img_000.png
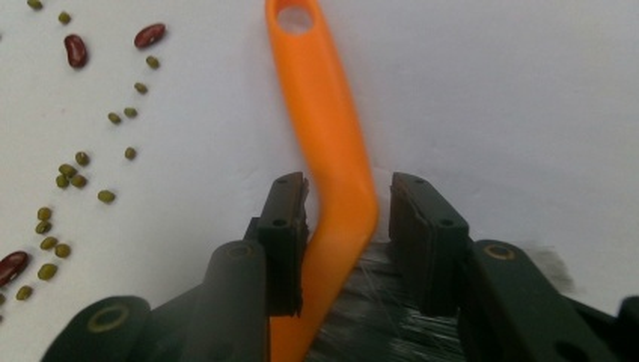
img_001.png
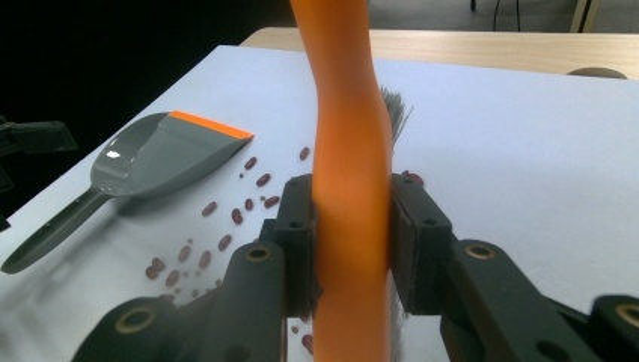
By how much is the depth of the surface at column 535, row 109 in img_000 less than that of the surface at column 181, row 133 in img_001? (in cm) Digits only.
29.9
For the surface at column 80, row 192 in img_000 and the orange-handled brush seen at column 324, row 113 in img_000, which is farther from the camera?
surface at column 80, row 192 in img_000
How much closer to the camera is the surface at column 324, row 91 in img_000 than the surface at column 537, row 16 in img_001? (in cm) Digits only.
128.6
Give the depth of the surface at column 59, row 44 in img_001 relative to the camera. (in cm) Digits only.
64.5
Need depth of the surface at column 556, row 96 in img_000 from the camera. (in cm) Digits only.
13.0
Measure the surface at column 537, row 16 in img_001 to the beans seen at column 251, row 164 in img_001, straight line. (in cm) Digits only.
159.4
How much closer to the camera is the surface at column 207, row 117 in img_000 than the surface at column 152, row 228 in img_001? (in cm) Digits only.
20.0
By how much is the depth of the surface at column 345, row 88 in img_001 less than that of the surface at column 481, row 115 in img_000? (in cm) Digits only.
3.9
